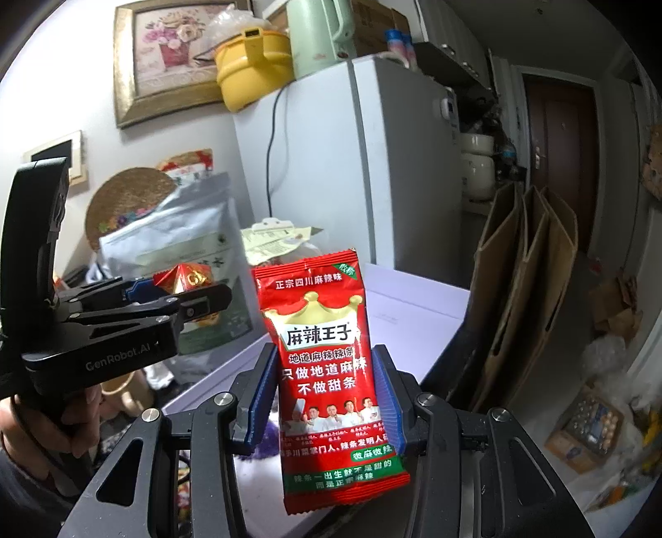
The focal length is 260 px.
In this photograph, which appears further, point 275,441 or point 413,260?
point 413,260

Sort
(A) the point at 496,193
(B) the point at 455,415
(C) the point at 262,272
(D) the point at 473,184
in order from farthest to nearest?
1. (D) the point at 473,184
2. (A) the point at 496,193
3. (C) the point at 262,272
4. (B) the point at 455,415

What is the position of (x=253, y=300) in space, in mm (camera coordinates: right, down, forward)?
(-106, 26, 364)

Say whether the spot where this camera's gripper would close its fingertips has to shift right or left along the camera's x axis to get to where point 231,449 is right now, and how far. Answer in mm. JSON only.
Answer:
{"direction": "left", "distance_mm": 30}

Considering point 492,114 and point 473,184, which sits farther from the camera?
point 492,114

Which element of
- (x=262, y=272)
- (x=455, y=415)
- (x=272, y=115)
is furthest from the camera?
(x=272, y=115)

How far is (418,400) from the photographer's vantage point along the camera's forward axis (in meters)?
0.074

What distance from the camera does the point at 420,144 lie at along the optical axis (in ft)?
1.458

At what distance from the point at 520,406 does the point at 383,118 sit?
1.234 metres

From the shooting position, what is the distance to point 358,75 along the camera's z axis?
0.323 metres

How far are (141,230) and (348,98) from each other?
0.388 metres

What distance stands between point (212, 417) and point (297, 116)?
0.558 m

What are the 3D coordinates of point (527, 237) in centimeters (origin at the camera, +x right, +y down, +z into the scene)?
(37.9, -8.4, 36.4)

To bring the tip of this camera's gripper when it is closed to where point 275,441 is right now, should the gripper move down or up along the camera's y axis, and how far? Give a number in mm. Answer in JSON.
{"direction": "down", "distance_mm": 155}

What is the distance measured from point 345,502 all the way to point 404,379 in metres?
0.058

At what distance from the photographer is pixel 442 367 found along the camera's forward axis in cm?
33.7

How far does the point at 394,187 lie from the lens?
41.2 cm

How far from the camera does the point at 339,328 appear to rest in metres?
0.121

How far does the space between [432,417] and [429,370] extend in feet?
0.790

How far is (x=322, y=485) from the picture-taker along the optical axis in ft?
0.257

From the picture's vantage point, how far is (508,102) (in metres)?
1.535

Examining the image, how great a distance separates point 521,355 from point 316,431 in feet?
2.232

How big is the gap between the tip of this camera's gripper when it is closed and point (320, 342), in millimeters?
15

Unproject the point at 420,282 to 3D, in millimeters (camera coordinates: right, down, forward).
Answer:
(173, 1, 443)

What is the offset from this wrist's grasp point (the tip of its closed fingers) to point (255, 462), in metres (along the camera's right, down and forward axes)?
(-0.085, 0.177, 0.111)

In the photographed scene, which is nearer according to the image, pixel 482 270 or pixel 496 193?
pixel 482 270

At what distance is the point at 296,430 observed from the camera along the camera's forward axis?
0.309ft
